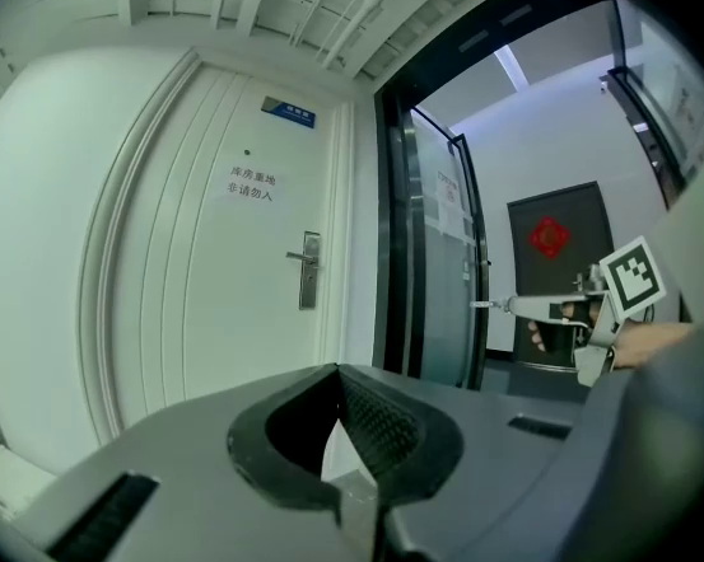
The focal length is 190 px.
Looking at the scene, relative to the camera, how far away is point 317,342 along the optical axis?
815mm

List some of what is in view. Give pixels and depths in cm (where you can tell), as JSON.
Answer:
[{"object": "lock plate", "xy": [308, 271], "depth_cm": 81.5}, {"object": "key", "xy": [498, 304]}]

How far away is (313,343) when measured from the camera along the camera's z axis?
0.810m

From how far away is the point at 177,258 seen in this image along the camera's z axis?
0.522 metres

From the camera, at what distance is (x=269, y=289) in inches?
28.28

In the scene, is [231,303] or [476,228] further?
[476,228]

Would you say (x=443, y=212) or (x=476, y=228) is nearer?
(x=443, y=212)

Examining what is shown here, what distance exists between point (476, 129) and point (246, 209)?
5.652 meters

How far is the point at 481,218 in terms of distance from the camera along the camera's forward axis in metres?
1.376

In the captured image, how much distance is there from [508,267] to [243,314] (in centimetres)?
428.3

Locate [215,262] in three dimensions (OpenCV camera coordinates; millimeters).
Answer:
(-498, -62, 604)

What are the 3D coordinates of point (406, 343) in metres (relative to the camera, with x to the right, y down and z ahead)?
(0.254, 0.293, 0.862)

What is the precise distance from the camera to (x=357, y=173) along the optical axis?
0.991 metres

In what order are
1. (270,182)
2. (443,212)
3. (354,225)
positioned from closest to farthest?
(270,182), (354,225), (443,212)

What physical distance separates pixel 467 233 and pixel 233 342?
5.376 feet

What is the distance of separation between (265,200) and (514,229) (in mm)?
4394

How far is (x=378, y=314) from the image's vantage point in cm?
97.4

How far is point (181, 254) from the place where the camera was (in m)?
0.531
